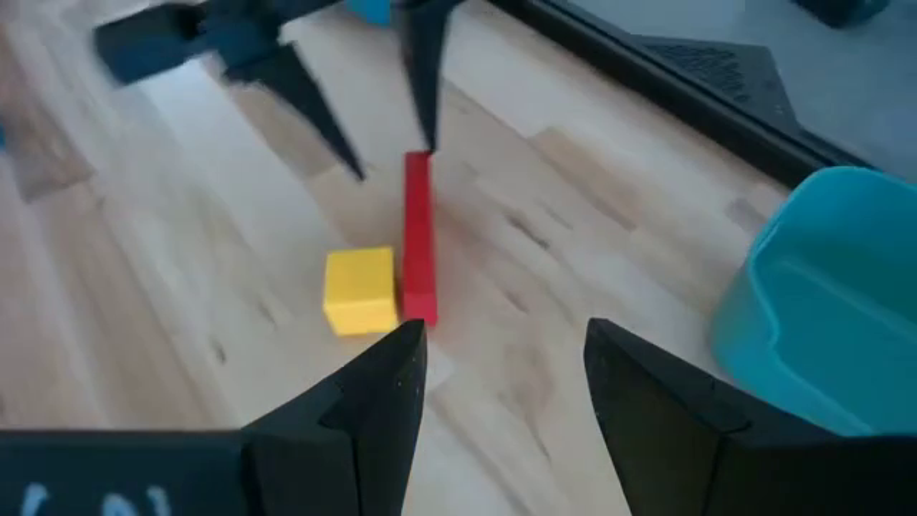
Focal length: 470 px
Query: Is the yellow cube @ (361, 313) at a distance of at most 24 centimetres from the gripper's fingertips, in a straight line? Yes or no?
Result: yes
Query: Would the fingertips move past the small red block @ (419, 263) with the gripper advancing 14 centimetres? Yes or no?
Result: yes
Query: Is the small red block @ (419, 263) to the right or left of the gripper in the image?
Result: left
